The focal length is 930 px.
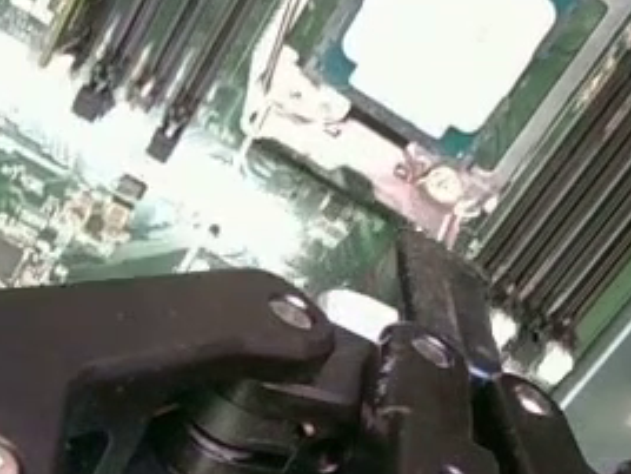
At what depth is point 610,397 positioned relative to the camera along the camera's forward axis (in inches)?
10.15

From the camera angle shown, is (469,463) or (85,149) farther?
(85,149)

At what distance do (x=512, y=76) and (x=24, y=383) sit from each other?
190mm

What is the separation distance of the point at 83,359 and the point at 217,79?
0.177 metres

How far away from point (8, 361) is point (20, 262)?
0.671 ft

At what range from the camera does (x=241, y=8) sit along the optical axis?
246 mm

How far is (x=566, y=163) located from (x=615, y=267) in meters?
0.035

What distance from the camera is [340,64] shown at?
0.813 ft

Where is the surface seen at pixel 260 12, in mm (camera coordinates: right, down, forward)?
(-14, -57, 248)

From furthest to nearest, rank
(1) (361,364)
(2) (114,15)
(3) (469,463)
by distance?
(2) (114,15)
(1) (361,364)
(3) (469,463)

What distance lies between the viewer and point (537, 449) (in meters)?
0.116

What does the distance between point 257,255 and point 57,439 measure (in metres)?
0.200

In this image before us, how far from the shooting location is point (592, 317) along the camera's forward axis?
0.903 ft

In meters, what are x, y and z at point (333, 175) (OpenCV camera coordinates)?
(0.005, -0.016, 0.258)

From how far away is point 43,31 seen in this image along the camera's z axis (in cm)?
25.1

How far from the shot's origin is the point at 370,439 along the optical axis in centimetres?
9.8

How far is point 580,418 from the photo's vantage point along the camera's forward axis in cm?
26.8

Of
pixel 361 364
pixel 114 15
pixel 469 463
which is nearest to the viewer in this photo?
pixel 469 463

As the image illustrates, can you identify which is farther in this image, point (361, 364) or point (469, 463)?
point (361, 364)

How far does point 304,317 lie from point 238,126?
0.150 metres

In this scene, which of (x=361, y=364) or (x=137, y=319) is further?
(x=361, y=364)

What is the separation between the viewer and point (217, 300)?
0.354 feet

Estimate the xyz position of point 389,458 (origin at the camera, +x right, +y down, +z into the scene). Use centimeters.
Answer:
(0.7, 2.2, 8.9)
